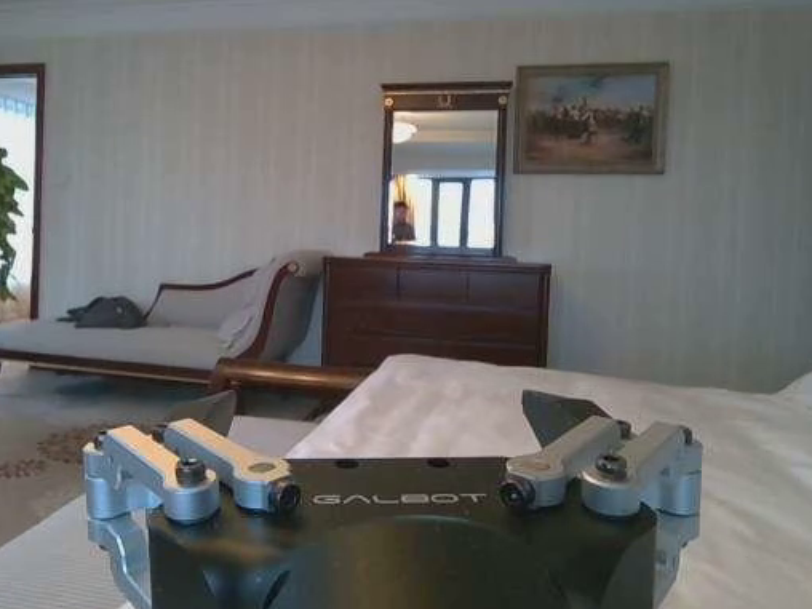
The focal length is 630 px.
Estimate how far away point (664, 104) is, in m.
3.289
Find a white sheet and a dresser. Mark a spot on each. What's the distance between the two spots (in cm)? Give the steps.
White sheet: at (768, 569), depth ≈ 65.2 cm
Dresser: at (456, 307), depth ≈ 310.0 cm
Offset in the image plane ≈ 13.3 cm
Depth offset = 310.0 - 65.2 = 244.8 cm
Total distance = √(offset in the image plane² + depth offset²) = √(13.3² + 244.8²) = 245.2 cm
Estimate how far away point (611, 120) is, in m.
3.346
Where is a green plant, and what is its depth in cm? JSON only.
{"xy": [0, 183], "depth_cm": 493.9}
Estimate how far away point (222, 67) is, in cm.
380.4
